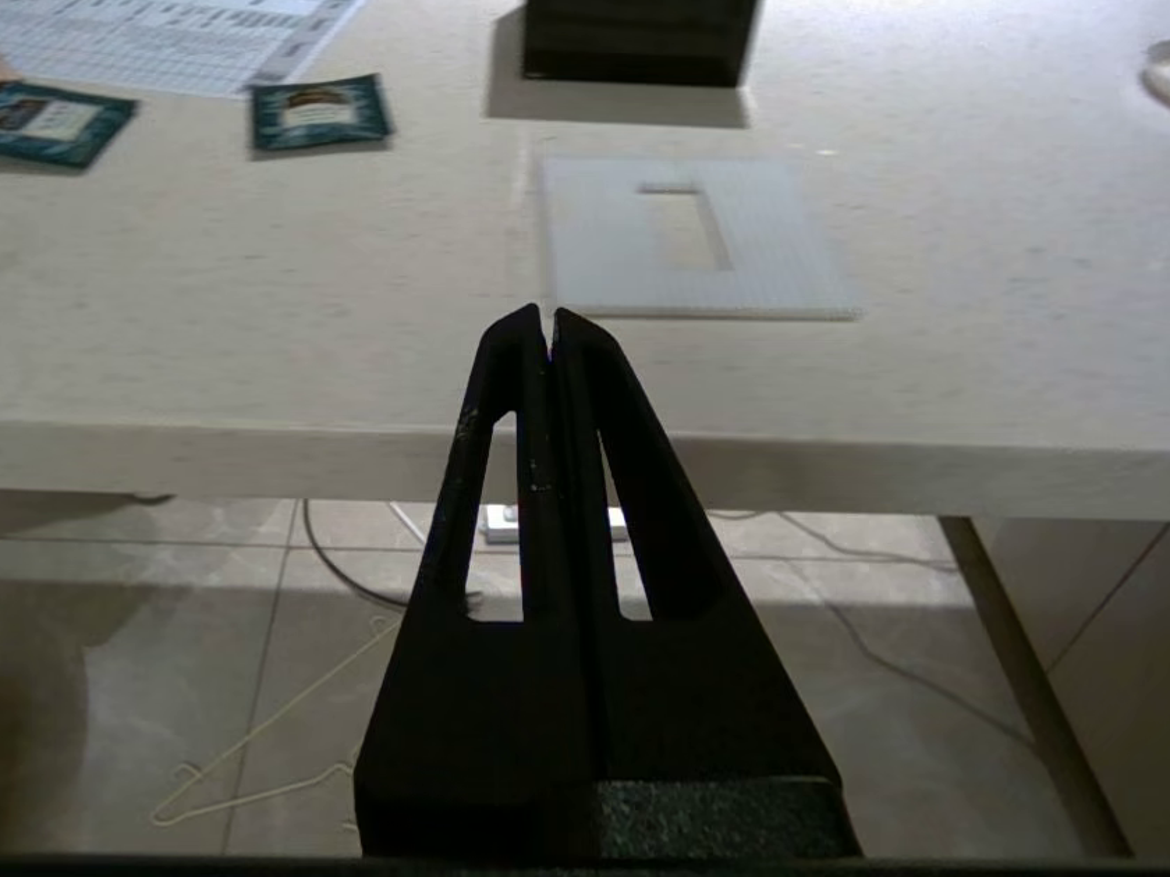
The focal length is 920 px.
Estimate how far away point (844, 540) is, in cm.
135.2
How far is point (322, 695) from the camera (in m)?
1.18
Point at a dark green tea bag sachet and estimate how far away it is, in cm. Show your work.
Position in the image: (304, 113)
Opposite edges: (252, 120), (384, 106)
Size in pixels = √((384 - 252)² + (120 - 106)²) = 133 px
Physical size ≈ 7.2 cm
Depth = focal length · physical size / size in pixels = 920 · 7.2 / 133 = 49.8 cm
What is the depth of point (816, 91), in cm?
53.9
